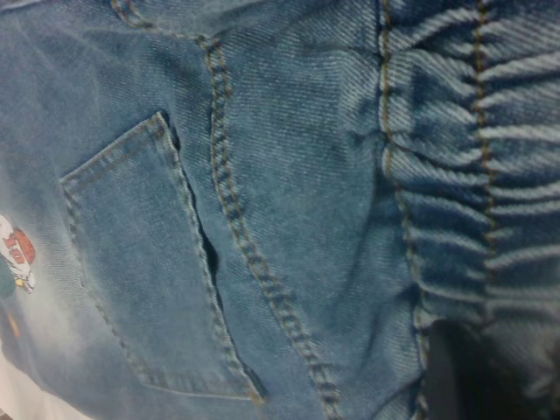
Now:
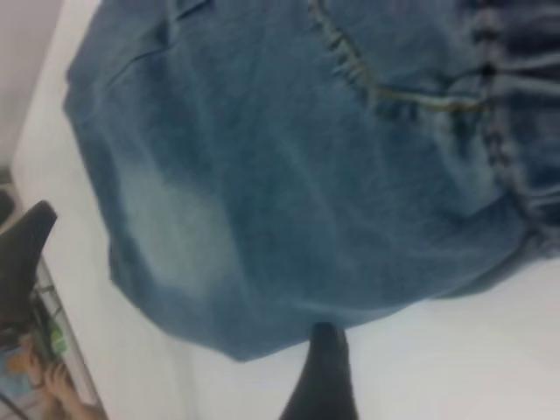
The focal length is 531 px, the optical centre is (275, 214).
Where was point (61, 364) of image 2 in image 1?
out of view
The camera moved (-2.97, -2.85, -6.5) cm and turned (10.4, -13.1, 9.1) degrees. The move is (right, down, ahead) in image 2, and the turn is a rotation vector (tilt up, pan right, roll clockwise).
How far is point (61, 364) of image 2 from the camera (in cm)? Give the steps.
Match in image 1: out of view, so can't triangulate
Depth by eye ≈ 182.7 cm
